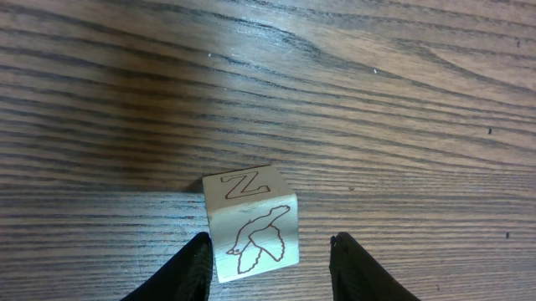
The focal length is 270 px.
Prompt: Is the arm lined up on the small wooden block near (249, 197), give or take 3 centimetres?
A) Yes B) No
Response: A) Yes

